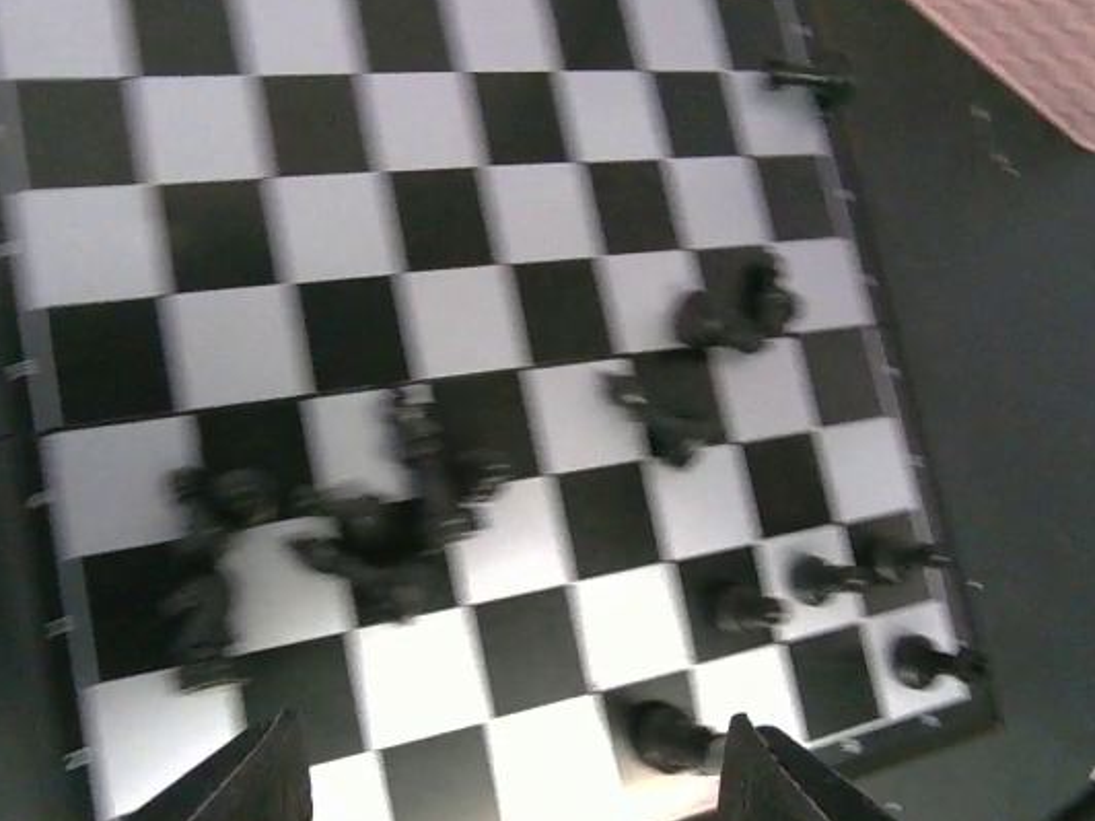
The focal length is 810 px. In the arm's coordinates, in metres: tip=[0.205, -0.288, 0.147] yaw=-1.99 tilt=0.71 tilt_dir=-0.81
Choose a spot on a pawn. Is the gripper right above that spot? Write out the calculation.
Pawn: pixel (919, 663)
Where the gripper would land: (375, 704)
Offset right in the picture: about 0.167 m
Offset up in the picture: about 0.010 m
Picture right, in the arm's axes = (cos(yaw), sin(yaw)) = (cos(-1.99), sin(-1.99)) = (-0.407, -0.913)
Picture up, in the arm's axes = (-sin(yaw), cos(yaw)) = (0.913, -0.407)
Move = offset right * picture right + offset up * picture up = 0.167 * (-0.407, -0.913) + 0.010 * (0.913, -0.407) = (-0.059, -0.157) m
Goal = tip + move = (0.205, -0.288) + (-0.059, -0.157) = (0.146, -0.445) m
Distance to move = sqrt((-0.059)^2 + (-0.157)^2) = 0.168 m
Lined up (within 0.02 m)? 0.168 >= 0.02, so no
